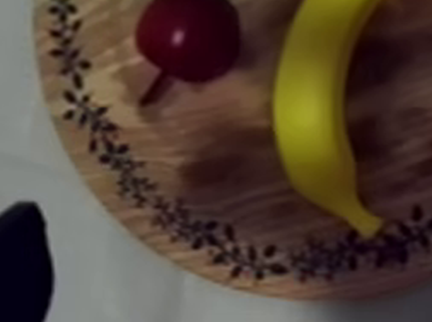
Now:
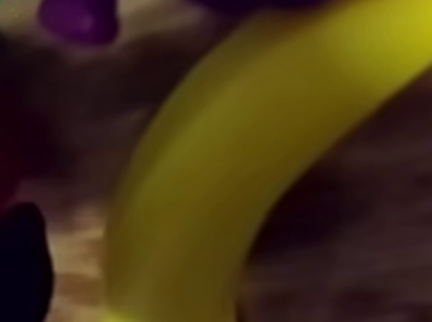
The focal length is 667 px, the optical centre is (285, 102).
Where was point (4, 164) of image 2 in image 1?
[227, 36]
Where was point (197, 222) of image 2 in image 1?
[322, 26]
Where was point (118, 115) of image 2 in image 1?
[282, 27]
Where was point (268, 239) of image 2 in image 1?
[361, 84]
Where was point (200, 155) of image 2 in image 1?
out of view
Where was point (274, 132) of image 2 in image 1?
out of view
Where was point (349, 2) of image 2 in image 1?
out of view
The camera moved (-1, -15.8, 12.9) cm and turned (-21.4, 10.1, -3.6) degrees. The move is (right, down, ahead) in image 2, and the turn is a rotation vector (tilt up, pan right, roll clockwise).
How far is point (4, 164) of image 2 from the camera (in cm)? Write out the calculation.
Match in image 1: (227, 36)
Lens distortion: too large to triangulate
Depth by eye ~ 14.0 cm
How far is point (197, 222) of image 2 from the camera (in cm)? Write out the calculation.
Match in image 1: (322, 26)
Lens distortion: small
Without the rotation = (322, 26) rotated by (21.4, -10.1, 3.6) degrees = (214, -254)
Disparity in y = -254 - 222 = -476 px
Pixels from centre = -254 - 102 = -356 px
Depth = (focal length * move down - pixels from centre * move ahead) / disparity = (667 * (-15.8) - (-356) * 12.9) / (-476) = (-10538.6 - (-4592.4)) / (-476) = -5946.2 / (-476) = 12.5 cm
